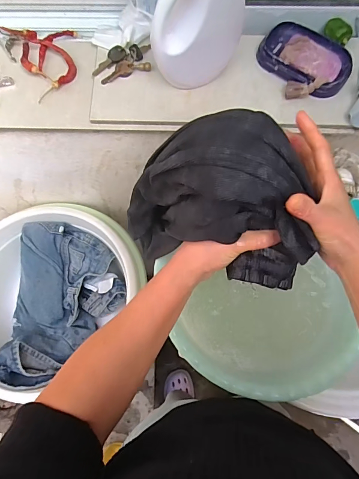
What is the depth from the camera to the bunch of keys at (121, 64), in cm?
54.1
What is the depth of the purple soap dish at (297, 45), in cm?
53.9
